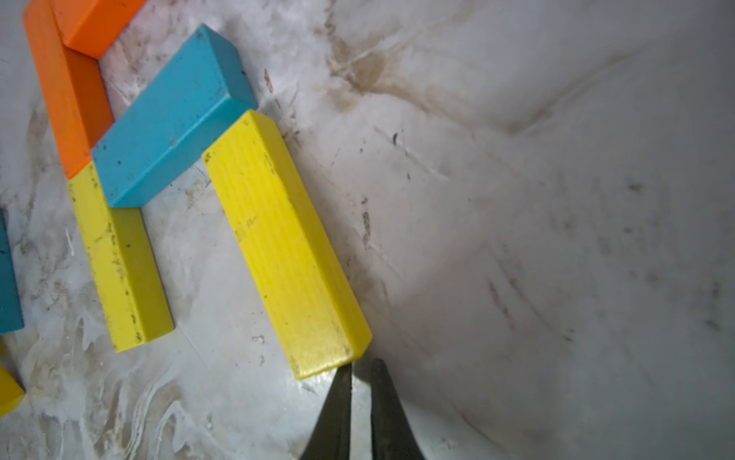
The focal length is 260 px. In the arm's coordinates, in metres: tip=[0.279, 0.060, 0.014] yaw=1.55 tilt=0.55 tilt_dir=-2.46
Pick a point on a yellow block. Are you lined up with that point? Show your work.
Yellow block: pixel (320, 324)
Going straight down, the gripper lands at: (367, 369)
Error right in the image ≈ -0.011 m
Error up in the image ≈ 0.021 m
Image right, in the arm's axes = (cos(yaw), sin(yaw)) = (cos(1.55), sin(1.55)) = (0.021, 1.000)
Image up, in the arm's axes = (-sin(yaw), cos(yaw)) = (-1.000, 0.021)
Move = error right × image right + error up × image up = -0.011 × (0.021, 1.000) + 0.021 × (-1.000, 0.021) = (-0.021, -0.011) m
Target = tip + move = (0.279, 0.060) + (-0.021, -0.011) = (0.258, 0.049) m
Length of the move = √((-0.021)² + (-0.011)²) = 0.024 m
Lined up (within 0.02 m)? 0.024 ≥ 0.02, so no
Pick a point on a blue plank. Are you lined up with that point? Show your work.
Blue plank: pixel (197, 96)
Going straight down, the gripper lands at: (367, 369)
Error right in the image ≈ -0.064 m
Error up in the image ≈ 0.097 m
Image right, in the arm's axes = (cos(yaw), sin(yaw)) = (cos(1.55), sin(1.55)) = (0.021, 1.000)
Image up, in the arm's axes = (-sin(yaw), cos(yaw)) = (-1.000, 0.021)
Move = error right × image right + error up × image up = -0.064 × (0.021, 1.000) + 0.097 × (-1.000, 0.021) = (-0.098, -0.062) m
Target = tip + move = (0.279, 0.060) + (-0.098, -0.062) = (0.181, -0.002) m
Length of the move = √((-0.098)² + (-0.062)²) = 0.116 m
Lined up (within 0.02 m)? 0.116 ≥ 0.02, so no
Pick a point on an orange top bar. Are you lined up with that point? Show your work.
Orange top bar: pixel (80, 115)
Going straight down, the gripper lands at: (367, 369)
Error right in the image ≈ -0.146 m
Error up in the image ≈ 0.100 m
Image right, in the arm's axes = (cos(yaw), sin(yaw)) = (cos(1.55), sin(1.55)) = (0.021, 1.000)
Image up, in the arm's axes = (-sin(yaw), cos(yaw)) = (-1.000, 0.021)
Move = error right × image right + error up × image up = -0.146 × (0.021, 1.000) + 0.100 × (-1.000, 0.021) = (-0.103, -0.144) m
Target = tip + move = (0.279, 0.060) + (-0.103, -0.144) = (0.176, -0.084) m
Length of the move = √((-0.103)² + (-0.144)²) = 0.177 m
Lined up (within 0.02 m)? 0.177 ≥ 0.02, so no
